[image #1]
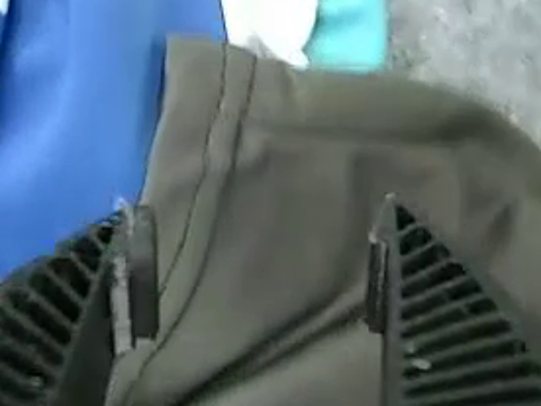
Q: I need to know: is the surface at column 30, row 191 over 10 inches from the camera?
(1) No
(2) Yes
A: (1)
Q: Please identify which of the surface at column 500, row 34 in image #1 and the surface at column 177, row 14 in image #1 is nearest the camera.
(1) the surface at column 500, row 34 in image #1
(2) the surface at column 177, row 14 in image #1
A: (2)
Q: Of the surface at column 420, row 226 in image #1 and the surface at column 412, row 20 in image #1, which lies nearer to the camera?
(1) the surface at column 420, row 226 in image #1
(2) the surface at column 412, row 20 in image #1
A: (1)
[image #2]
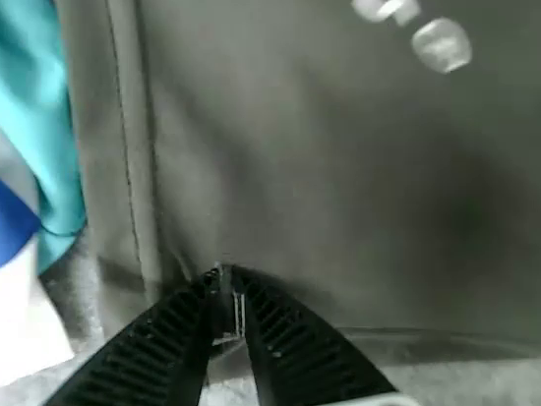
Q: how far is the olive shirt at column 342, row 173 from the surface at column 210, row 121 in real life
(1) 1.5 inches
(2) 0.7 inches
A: (1)
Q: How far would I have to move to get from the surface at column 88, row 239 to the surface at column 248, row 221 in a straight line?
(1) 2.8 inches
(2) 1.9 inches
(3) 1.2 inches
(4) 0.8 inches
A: (2)
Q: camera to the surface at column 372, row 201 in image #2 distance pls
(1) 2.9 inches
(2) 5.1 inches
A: (2)
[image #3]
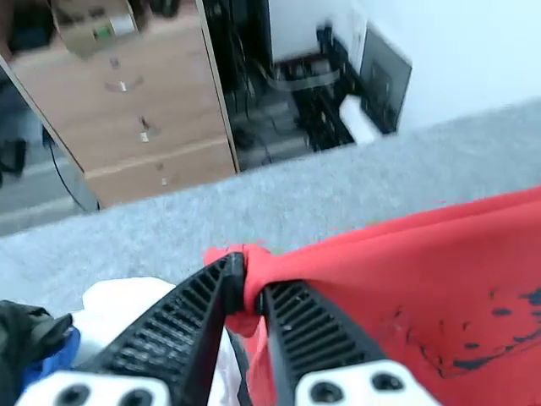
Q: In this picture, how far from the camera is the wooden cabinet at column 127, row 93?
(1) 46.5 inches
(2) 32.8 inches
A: (1)
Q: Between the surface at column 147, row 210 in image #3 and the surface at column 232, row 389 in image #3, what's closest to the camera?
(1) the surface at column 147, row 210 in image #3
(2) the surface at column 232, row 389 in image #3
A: (2)
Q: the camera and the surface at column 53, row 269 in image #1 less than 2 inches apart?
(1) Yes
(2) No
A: (2)
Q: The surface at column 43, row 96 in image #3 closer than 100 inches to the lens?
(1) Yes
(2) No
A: (1)
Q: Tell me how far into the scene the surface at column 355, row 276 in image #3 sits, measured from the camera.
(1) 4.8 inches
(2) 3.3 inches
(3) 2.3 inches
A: (1)
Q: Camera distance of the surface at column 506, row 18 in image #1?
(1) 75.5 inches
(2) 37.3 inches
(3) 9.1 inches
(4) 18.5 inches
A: (3)
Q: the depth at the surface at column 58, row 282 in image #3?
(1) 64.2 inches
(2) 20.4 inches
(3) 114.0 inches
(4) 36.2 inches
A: (2)
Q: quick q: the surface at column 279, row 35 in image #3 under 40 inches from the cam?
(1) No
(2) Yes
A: (1)
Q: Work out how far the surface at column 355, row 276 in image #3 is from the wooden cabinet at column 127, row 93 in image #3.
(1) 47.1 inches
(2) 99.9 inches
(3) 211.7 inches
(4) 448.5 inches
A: (1)
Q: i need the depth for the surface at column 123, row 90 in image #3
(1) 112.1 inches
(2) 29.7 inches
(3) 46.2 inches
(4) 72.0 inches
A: (3)
